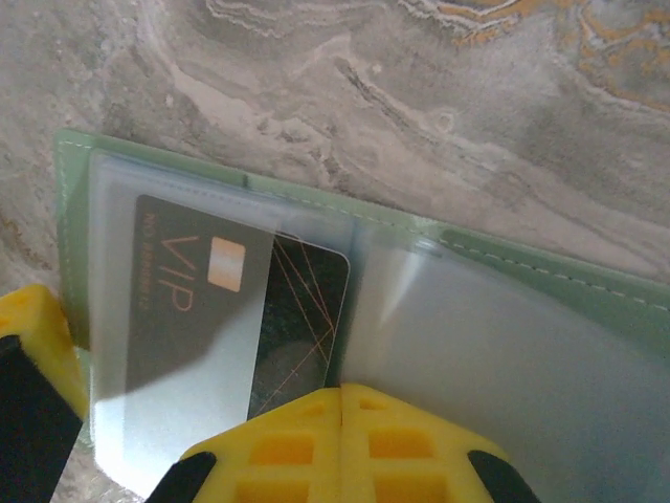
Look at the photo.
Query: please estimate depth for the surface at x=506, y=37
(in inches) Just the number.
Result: 2.8
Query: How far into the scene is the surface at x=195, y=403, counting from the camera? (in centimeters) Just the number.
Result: 11.3
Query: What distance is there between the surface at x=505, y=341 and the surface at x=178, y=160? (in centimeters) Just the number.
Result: 8.7
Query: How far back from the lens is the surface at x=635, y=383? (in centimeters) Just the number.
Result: 7.3
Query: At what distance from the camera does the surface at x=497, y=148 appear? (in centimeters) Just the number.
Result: 7.5
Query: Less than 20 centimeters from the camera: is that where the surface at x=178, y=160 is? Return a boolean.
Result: true
